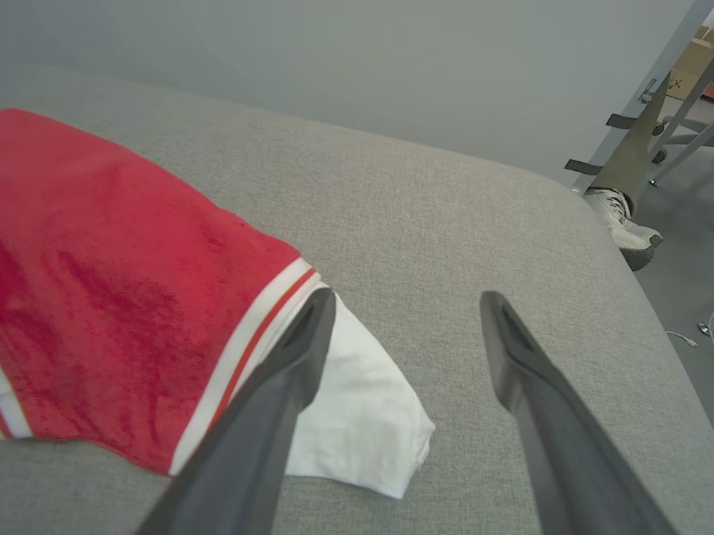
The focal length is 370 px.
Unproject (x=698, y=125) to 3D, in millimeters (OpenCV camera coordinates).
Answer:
(1538, -646, 1453)

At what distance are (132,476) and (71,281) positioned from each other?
9.0 centimetres

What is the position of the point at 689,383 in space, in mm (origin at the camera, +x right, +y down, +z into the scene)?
(259, 92, 255)

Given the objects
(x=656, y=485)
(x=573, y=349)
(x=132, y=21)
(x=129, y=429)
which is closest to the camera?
(x=129, y=429)

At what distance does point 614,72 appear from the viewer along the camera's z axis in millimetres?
498

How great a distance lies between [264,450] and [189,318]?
122mm

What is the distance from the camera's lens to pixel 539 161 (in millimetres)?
622

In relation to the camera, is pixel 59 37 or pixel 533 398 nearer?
pixel 533 398

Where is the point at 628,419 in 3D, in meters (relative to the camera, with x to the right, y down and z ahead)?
(0.178, 0.100, 0.220)

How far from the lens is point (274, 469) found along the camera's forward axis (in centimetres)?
7.0

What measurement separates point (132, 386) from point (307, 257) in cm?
12.4

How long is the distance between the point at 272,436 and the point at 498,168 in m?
0.421

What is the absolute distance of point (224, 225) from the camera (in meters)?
0.193

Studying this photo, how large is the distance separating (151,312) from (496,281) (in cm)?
22.6

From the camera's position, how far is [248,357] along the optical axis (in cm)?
17.5

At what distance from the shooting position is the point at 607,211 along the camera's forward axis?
68.3 cm

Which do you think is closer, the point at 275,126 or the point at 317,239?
the point at 317,239

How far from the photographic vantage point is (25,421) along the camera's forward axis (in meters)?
0.163

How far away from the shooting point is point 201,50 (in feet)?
1.916

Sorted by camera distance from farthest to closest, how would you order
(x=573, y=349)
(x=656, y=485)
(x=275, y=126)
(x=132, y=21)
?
(x=132, y=21), (x=275, y=126), (x=573, y=349), (x=656, y=485)

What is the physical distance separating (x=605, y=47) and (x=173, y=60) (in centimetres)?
66.0

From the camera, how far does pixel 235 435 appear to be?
6.5 cm

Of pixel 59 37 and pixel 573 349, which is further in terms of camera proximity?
pixel 59 37
